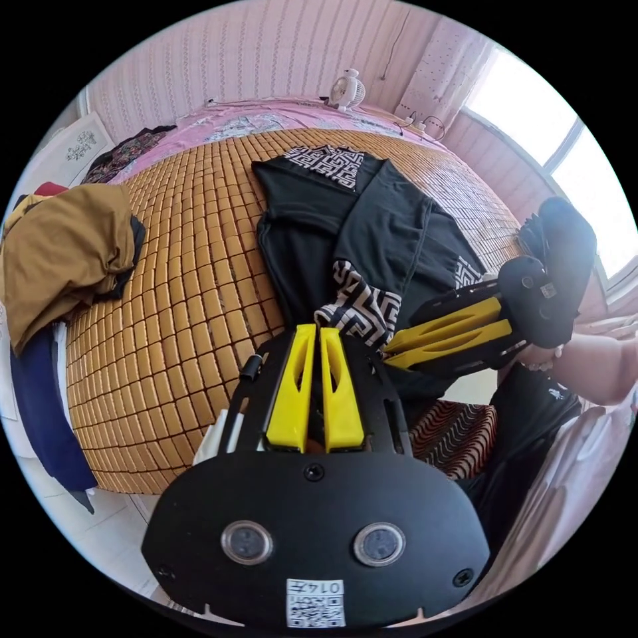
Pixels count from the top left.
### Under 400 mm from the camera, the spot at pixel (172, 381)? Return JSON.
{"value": true}

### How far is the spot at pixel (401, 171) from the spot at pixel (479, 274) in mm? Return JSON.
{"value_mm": 386}

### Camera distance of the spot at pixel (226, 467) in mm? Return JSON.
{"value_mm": 44}

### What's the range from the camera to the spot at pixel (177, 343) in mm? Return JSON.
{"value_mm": 199}

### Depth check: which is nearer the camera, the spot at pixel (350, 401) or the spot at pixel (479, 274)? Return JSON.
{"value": "spot at pixel (350, 401)"}

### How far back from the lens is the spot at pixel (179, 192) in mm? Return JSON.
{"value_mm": 274}

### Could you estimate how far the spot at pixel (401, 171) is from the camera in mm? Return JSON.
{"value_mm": 423}

